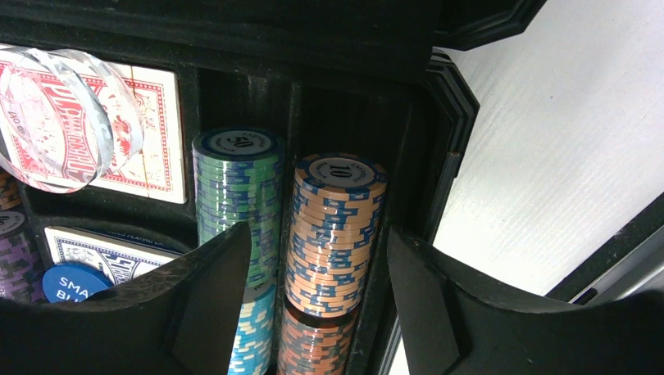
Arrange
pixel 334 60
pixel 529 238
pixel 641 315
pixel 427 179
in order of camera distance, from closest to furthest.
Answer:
pixel 641 315, pixel 334 60, pixel 427 179, pixel 529 238

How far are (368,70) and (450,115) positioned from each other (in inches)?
1.19

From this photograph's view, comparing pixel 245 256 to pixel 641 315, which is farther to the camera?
pixel 245 256

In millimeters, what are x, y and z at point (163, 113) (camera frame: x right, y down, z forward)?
(-75, -33, 155)

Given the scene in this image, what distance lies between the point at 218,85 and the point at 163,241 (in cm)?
10.0

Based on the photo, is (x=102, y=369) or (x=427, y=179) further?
(x=427, y=179)

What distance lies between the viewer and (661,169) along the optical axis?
160 millimetres

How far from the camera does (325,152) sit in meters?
0.160

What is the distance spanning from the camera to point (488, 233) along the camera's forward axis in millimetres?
187

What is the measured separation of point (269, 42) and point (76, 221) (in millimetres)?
175

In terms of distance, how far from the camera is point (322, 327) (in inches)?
6.77

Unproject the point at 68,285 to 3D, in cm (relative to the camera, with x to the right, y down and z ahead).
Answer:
(-16.1, 6.0, 21.2)

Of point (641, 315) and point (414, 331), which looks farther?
point (414, 331)

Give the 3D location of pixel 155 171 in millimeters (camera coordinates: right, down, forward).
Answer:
(-86, -8, 170)

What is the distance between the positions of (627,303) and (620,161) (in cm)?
16.0

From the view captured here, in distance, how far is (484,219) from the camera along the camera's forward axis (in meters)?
0.184

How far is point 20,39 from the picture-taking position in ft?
0.459

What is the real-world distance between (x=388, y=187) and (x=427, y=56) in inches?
2.45

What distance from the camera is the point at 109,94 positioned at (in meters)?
0.149

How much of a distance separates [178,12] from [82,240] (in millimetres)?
164

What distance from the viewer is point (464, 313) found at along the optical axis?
70mm

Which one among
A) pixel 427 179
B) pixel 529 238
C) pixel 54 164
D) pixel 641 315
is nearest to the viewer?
pixel 641 315

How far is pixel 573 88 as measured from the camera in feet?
0.491
